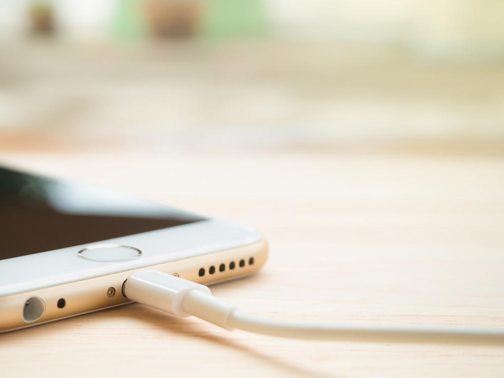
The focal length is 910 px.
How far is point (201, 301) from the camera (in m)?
0.145
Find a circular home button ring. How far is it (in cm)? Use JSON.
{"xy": [109, 253], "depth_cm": 15.5}
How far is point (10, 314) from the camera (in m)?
0.143
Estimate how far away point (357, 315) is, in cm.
15.0
